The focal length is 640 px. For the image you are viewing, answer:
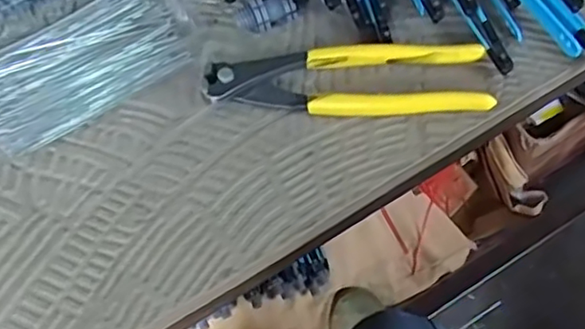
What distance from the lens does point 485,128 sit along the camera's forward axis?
0.364 meters

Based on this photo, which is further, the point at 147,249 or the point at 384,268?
the point at 384,268

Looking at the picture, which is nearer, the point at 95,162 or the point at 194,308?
the point at 194,308

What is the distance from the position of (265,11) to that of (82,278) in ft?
0.605

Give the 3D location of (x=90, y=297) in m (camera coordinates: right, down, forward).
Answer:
(-0.102, 0.067, 0.335)

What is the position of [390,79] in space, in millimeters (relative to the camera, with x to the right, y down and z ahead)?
(60, -52, 383)

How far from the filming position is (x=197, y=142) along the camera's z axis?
0.374 meters

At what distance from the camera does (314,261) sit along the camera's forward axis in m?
0.862

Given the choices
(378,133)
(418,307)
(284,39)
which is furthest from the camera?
(418,307)

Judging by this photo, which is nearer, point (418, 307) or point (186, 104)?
point (186, 104)

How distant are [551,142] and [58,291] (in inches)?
31.46

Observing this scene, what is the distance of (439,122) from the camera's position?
0.363 m

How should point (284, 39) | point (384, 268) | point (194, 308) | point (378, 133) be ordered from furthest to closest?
point (384, 268), point (284, 39), point (378, 133), point (194, 308)

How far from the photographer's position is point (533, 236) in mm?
1038

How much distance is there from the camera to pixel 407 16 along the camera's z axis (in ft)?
1.321

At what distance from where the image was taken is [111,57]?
40.2cm

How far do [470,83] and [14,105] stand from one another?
271 millimetres

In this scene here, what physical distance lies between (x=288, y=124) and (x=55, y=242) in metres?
0.140

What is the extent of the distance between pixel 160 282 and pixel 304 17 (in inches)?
7.34

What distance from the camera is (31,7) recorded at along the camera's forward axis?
425 mm

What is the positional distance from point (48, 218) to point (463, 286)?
833 millimetres

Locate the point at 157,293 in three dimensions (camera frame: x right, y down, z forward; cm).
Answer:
(-6.8, 6.5, 33.2)

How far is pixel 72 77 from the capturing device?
39.8cm
